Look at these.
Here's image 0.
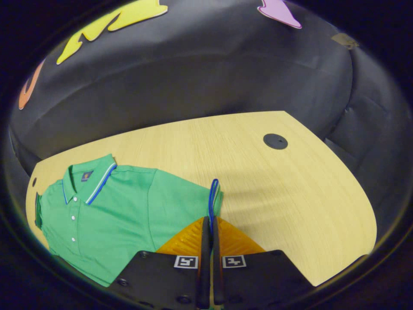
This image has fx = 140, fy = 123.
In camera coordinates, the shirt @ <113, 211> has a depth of 15.2 cm.
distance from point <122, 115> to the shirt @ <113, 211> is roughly 26.9 cm
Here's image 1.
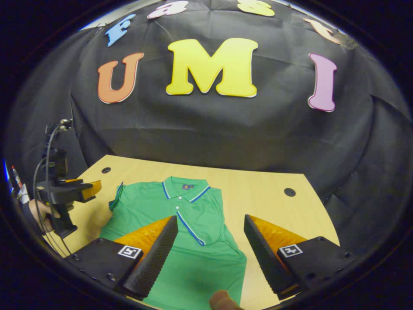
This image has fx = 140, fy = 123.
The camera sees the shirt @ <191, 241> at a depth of 29.3 cm.
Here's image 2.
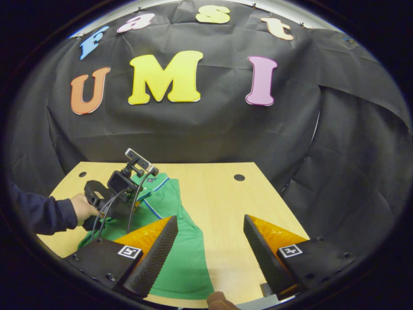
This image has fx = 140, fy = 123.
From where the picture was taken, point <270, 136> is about 70.6 cm away.
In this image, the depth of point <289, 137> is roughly 70.9 cm.
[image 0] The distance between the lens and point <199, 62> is 23.9 cm.
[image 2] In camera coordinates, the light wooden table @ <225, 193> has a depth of 52.3 cm.
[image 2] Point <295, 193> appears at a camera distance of 83.0 cm.
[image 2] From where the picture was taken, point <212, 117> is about 63.1 cm away.
